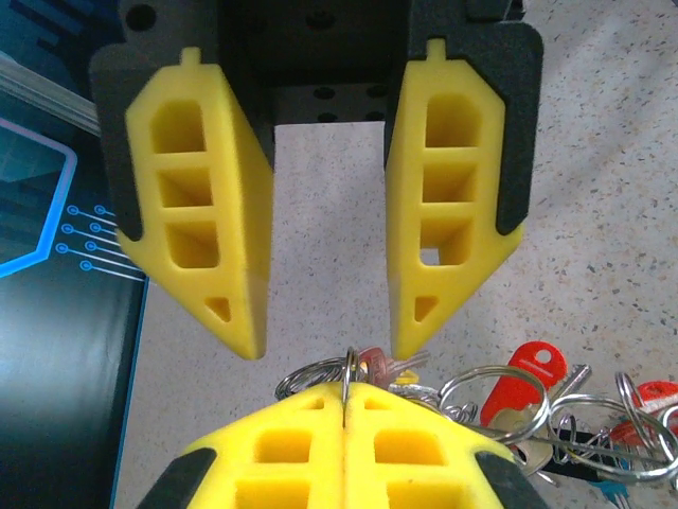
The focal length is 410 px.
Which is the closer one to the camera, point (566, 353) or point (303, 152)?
point (566, 353)

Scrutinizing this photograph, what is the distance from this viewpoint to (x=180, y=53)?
0.079m

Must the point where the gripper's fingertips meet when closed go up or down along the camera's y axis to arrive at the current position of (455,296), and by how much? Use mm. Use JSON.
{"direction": "up", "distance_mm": 25}

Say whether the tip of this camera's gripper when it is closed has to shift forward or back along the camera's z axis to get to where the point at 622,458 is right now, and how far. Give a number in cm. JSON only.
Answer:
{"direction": "forward", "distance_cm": 8.2}

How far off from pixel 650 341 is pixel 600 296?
0.032 metres

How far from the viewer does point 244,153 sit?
9.1 cm

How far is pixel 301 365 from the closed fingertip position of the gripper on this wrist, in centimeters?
28.7

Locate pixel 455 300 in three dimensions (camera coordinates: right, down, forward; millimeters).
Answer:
(24, 10, 86)

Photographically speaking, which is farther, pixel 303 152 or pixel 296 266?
pixel 303 152

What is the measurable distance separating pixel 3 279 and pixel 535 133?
2.337ft

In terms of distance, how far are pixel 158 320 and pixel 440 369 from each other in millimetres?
474

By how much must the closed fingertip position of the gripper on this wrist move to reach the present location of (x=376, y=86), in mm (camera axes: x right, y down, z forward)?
(10, -82, 25)

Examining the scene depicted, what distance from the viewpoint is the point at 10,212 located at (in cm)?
61.3

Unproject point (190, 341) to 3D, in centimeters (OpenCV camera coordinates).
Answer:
(-18.9, 11.2, 52.3)

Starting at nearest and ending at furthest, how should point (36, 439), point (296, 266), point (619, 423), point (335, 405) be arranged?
point (335, 405) < point (619, 423) < point (296, 266) < point (36, 439)

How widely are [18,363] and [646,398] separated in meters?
0.682

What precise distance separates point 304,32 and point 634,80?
0.246m

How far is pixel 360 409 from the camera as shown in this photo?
76 mm

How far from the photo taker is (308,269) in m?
0.406

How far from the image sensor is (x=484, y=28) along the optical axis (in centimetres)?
7.6

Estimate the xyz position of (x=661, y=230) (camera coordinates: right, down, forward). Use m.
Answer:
(0.170, -0.012, 0.215)

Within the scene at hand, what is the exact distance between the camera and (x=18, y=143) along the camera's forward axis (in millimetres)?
660

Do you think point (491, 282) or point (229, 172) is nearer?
point (229, 172)

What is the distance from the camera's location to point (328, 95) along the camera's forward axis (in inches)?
4.81

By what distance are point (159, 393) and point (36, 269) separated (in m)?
0.279

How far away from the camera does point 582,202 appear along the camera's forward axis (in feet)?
0.811

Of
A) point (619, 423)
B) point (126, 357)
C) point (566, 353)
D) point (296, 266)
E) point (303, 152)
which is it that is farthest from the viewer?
point (126, 357)
